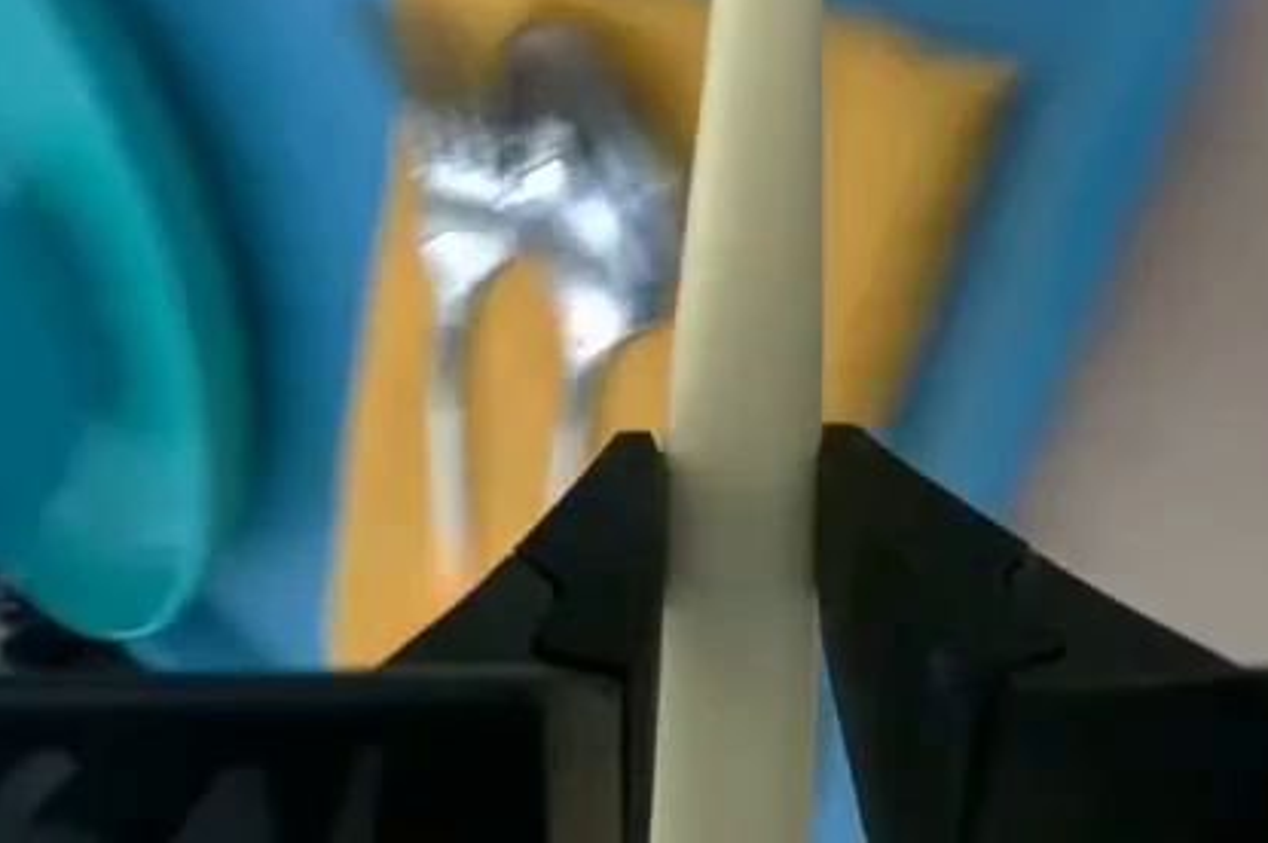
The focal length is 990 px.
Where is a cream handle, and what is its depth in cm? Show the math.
Position in the image: (743, 398)
Opposite edges: (669, 388), (819, 394)
Apparent size = sqrt((819 - 669)^2 + (394 - 388)^2) = 150 px
Actual size ≈ 1.5 cm
Depth = focal length * actual size / apparent size = 990 * 1.5 / 150 = 9.9 cm
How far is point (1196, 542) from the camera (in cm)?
14.8
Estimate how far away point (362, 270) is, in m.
0.246
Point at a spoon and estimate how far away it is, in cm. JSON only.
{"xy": [597, 184], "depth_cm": 17.1}
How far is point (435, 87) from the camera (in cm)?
18.8
